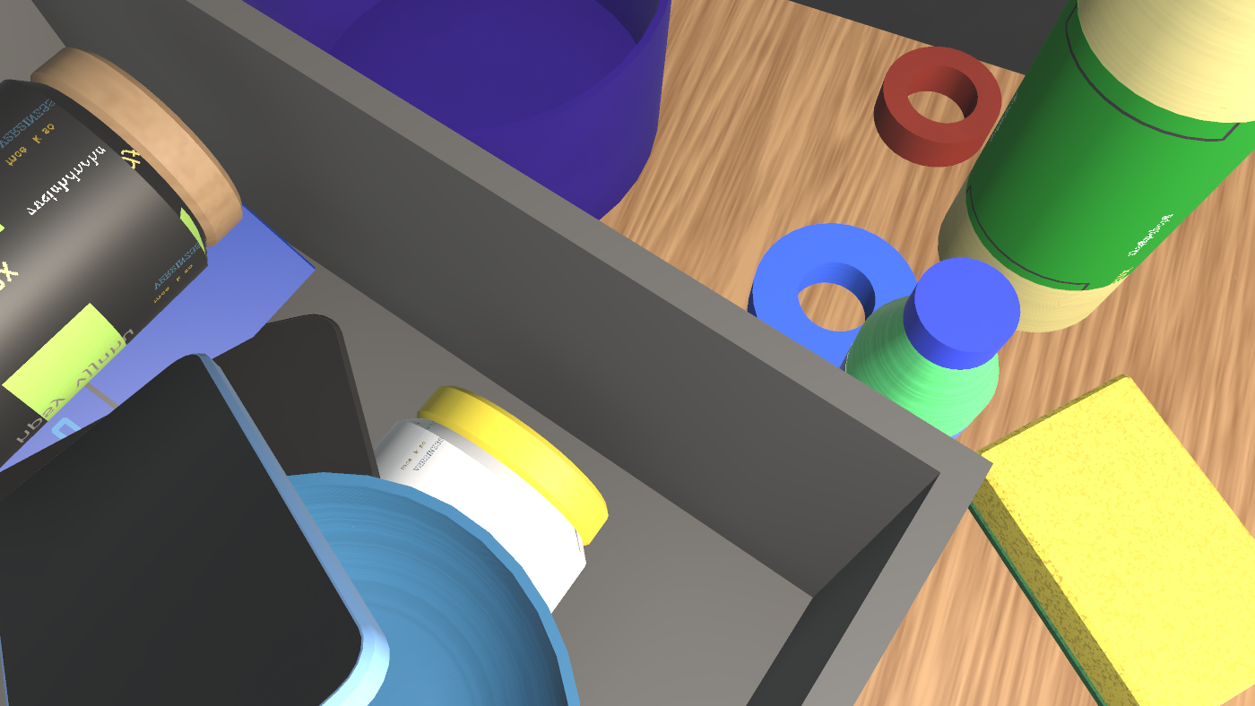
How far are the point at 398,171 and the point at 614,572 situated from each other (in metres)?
0.18

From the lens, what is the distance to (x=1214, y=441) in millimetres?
421

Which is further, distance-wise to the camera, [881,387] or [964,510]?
[881,387]

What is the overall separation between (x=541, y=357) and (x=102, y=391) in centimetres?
14.0

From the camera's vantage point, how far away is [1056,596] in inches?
14.65

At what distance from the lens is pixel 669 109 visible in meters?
0.48

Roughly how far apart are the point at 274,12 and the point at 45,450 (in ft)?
0.69

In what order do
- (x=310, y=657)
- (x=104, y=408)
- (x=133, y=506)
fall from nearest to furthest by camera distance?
(x=310, y=657) → (x=133, y=506) → (x=104, y=408)

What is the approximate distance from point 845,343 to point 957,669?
0.431 ft

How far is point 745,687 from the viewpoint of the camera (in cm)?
37.8

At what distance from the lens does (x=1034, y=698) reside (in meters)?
0.38

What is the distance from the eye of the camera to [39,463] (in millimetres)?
312

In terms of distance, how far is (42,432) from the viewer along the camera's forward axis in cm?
31.5

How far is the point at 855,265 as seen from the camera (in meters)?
0.43

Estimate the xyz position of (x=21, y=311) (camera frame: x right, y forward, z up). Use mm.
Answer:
(-154, 260, 11)

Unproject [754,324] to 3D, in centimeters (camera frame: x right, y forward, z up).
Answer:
(3.1, 25.2, 0.7)

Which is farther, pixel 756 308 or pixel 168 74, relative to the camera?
pixel 756 308

